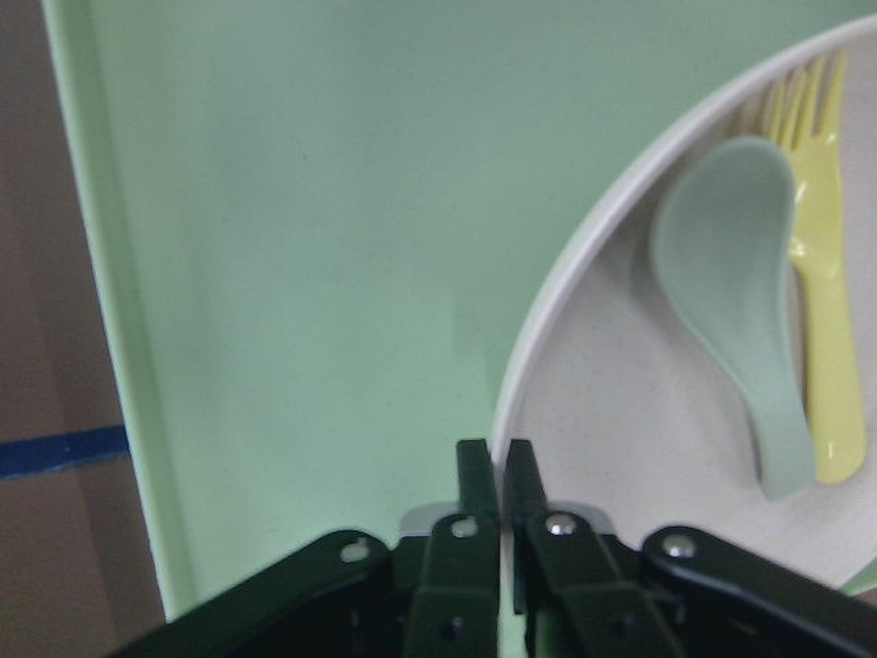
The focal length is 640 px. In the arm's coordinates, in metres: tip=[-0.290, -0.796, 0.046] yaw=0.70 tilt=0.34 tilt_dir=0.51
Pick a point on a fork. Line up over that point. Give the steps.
Fork: at (829, 315)
Going straight down, the gripper lands at: (447, 422)
Error right in the image ≈ 0.102 m
Error up in the image ≈ 0.033 m
Image right, in the arm's axes = (cos(yaw), sin(yaw)) = (cos(0.70), sin(0.70)) = (0.765, 0.644)
Image up, in the arm's axes = (-sin(yaw), cos(yaw)) = (-0.644, 0.765)
Move = error right × image right + error up × image up = 0.102 × (0.765, 0.644) + 0.033 × (-0.644, 0.765) = (0.057, 0.091) m
Target = tip + move = (-0.290, -0.796) + (0.057, 0.091) = (-0.233, -0.705) m
Distance to move = √(0.057² + 0.091²) = 0.107 m
Lined up already (within 0.02 m)? 0.107 ≥ 0.02, so no
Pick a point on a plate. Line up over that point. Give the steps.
Plate: at (644, 396)
Going straight down, the gripper lands at: (447, 422)
Error right in the image ≈ 0.051 m
Error up in the image ≈ 0.011 m
Image right, in the arm's axes = (cos(yaw), sin(yaw)) = (cos(0.70), sin(0.70)) = (0.765, 0.644)
Image up, in the arm's axes = (-sin(yaw), cos(yaw)) = (-0.644, 0.765)
Move = error right × image right + error up × image up = 0.051 × (0.765, 0.644) + 0.011 × (-0.644, 0.765) = (0.032, 0.041) m
Target = tip + move = (-0.290, -0.796) + (0.032, 0.041) = (-0.258, -0.755) m
Distance to move = √(0.032² + 0.041²) = 0.052 m
Lined up already (within 0.02 m)? 0.052 ≥ 0.02, so no
